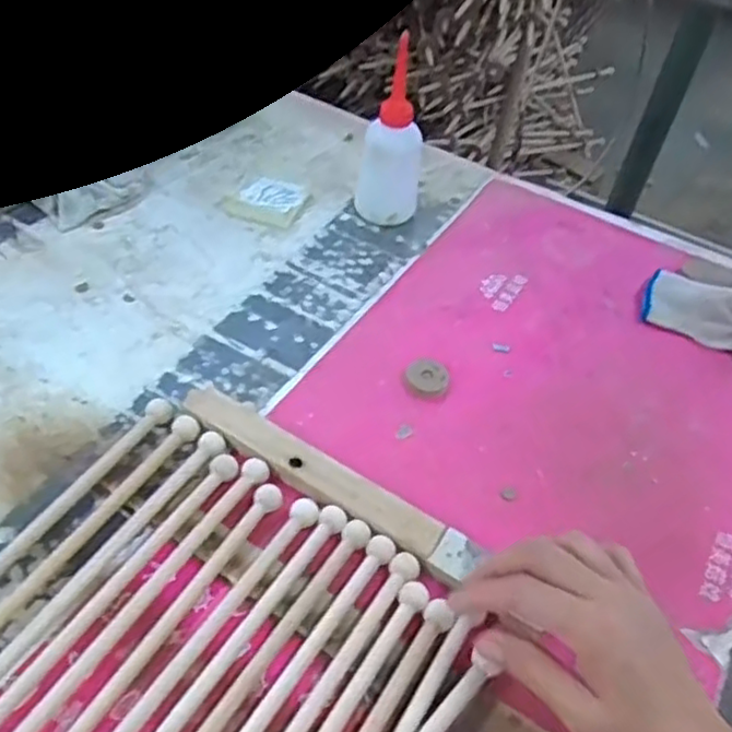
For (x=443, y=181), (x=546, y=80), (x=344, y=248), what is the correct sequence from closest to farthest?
1. (x=344, y=248)
2. (x=443, y=181)
3. (x=546, y=80)

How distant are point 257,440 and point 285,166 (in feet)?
1.267

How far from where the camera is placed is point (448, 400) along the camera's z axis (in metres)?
0.577

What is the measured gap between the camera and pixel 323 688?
41.6 cm

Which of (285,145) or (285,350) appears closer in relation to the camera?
(285,350)

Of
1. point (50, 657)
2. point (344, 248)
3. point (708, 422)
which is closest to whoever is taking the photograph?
point (50, 657)

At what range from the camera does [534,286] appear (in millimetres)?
680

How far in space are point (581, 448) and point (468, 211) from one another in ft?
0.996

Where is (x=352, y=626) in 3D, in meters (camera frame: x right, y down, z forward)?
(-0.008, 0.159, 0.441)

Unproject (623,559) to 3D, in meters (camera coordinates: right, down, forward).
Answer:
(0.145, 0.109, 0.407)

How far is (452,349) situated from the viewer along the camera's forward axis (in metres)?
0.619

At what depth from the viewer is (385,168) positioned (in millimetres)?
679

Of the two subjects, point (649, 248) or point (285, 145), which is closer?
point (649, 248)

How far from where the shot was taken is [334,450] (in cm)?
54.5

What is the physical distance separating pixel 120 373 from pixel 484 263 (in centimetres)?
35.1

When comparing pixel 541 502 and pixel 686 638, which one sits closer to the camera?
pixel 686 638

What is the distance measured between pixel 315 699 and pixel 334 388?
0.238 meters

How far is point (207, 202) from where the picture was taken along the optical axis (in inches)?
28.37

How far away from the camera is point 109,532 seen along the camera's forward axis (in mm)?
474

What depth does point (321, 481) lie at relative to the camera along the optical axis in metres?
0.500

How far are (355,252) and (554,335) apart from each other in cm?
20.3

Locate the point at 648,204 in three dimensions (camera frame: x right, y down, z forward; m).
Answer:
(0.863, -0.493, 2.206)

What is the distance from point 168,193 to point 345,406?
0.319 m
